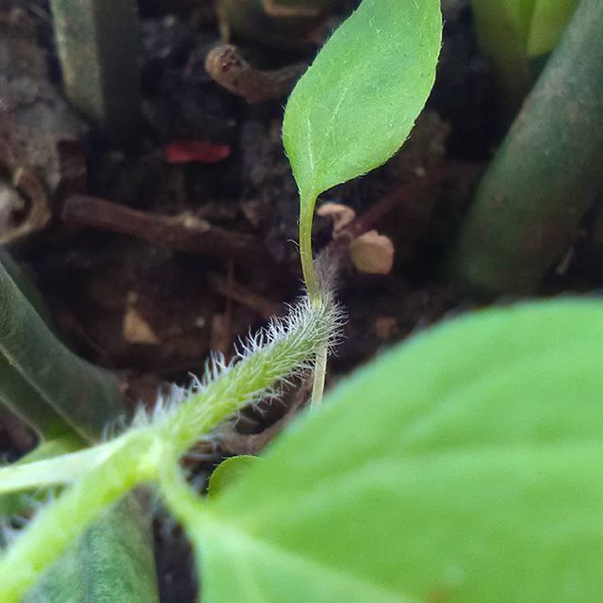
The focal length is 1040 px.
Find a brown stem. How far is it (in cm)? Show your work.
Position in the image: (164, 229)
Endpoints: (64, 206), (266, 253)
Span in the image = sqrt((266 - 64)^2 + (253 - 206)^2) = 207 px
Actual span ≈ 2.9 cm
Depth = focal length * actual span / span in the image = 1040 * 2.9 / 207 = 14.6 cm
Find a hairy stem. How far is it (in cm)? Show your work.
Position in the image: (256, 369)
Endpoints: (170, 439), (334, 307)
Span in the image = sqrt((334 - 170)^2 + (439 - 307)^2) = 211 px
Actual span ≈ 2.1 cm
Depth = focal length * actual span / span in the image = 1040 * 2.1 / 211 = 10.4 cm
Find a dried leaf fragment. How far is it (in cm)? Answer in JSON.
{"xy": [372, 252], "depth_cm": 13.9}
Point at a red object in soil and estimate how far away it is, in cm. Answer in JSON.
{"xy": [196, 152], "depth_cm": 15.0}
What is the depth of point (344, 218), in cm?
13.8
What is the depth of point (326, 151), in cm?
10.8
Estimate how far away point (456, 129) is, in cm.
14.9
